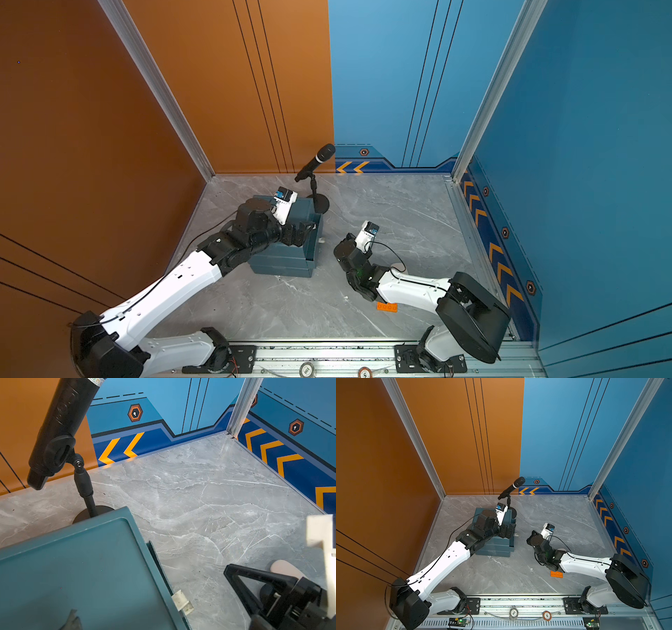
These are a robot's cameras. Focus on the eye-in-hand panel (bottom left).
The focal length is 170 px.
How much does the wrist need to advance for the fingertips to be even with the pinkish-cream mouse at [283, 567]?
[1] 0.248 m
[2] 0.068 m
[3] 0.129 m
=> [1]
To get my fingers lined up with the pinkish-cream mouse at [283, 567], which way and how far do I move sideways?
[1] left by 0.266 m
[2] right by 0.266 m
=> [2]
